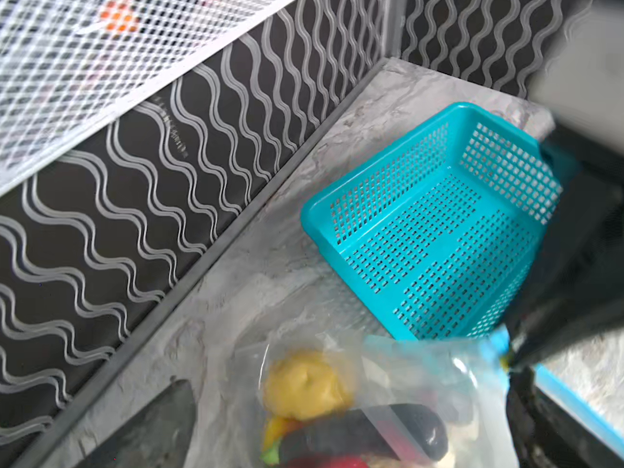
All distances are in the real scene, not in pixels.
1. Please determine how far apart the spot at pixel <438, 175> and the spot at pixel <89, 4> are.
My estimate is 19.5 inches.
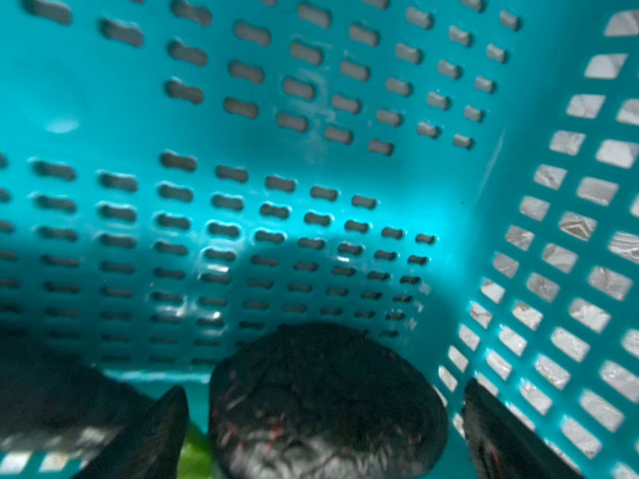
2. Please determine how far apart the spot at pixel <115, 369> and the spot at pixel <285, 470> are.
My estimate is 3.1 inches.
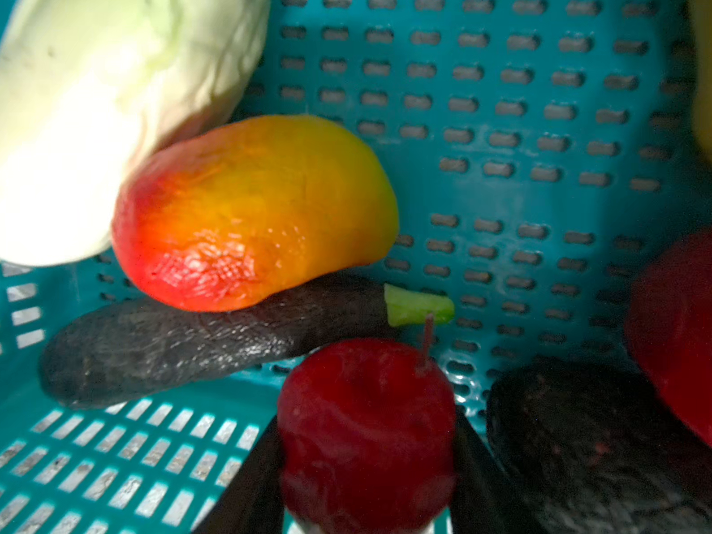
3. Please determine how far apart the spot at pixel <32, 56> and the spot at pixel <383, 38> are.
My estimate is 3.6 inches.
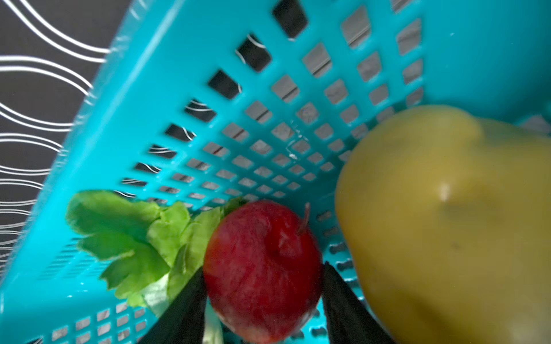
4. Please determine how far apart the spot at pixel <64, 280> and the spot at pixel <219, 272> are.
My estimate is 5.5 inches.
